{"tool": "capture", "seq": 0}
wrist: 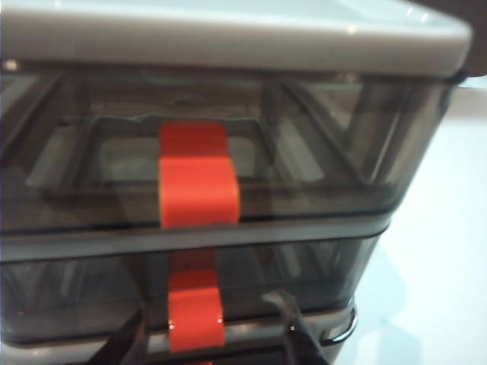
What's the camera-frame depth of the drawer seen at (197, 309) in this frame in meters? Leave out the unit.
0.101
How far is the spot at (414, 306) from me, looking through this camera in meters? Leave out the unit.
0.208
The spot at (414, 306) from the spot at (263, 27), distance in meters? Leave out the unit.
0.199
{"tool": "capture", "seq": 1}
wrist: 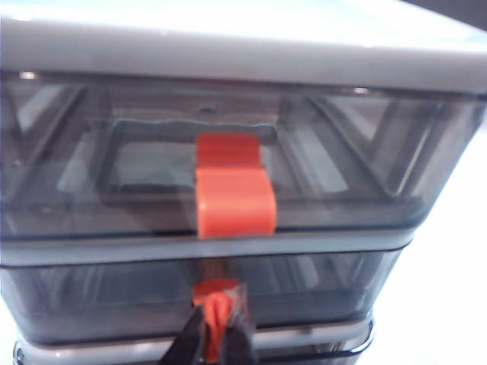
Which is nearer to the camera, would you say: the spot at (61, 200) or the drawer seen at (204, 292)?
spot at (61, 200)
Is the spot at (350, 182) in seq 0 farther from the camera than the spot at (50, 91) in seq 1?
Yes
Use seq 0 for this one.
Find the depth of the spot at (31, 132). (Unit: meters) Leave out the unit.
0.070
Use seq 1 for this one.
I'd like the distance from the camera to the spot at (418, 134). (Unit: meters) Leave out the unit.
0.087
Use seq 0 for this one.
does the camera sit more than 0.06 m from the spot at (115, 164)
Yes
